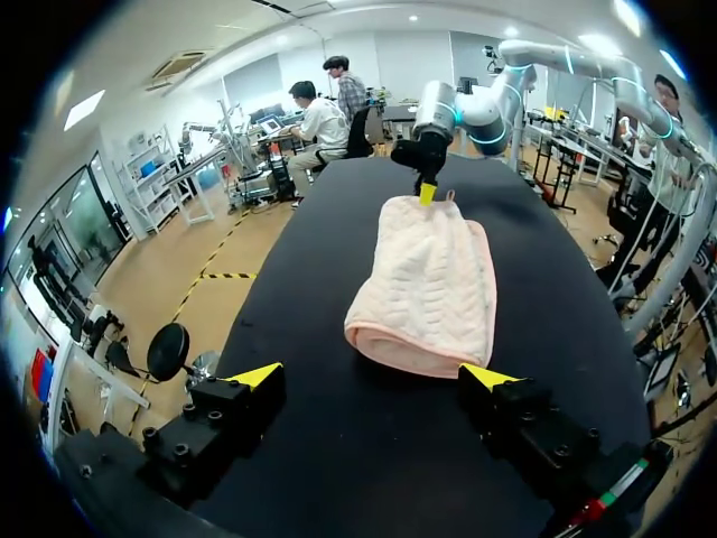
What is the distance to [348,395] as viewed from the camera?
0.260 metres

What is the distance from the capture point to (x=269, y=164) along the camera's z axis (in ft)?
7.387

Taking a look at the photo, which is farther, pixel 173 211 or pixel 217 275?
pixel 173 211

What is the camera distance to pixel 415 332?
0.814ft

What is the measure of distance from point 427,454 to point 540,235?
0.477m

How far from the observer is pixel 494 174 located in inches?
25.61

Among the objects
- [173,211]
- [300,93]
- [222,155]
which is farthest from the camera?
[173,211]

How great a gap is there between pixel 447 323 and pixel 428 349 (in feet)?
0.144

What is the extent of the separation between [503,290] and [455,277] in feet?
0.333

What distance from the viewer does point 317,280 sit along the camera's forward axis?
402 mm

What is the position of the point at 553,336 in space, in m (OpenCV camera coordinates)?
(0.272, 0.084, 0.263)

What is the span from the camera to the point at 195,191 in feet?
11.311

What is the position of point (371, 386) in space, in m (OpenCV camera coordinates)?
(0.003, 0.128, 0.265)

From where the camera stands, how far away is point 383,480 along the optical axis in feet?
0.601

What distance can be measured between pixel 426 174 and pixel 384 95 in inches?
152.38

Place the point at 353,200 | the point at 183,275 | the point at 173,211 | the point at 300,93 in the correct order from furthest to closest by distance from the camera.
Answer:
the point at 173,211
the point at 183,275
the point at 300,93
the point at 353,200

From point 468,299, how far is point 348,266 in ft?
0.704

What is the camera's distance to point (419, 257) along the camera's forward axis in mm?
322

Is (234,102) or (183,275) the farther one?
(234,102)

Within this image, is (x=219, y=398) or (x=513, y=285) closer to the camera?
(x=219, y=398)

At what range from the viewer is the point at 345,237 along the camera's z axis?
1.574ft

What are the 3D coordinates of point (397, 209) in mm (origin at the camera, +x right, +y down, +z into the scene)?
(56, -139, 452)

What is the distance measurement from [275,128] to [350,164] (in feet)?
6.175
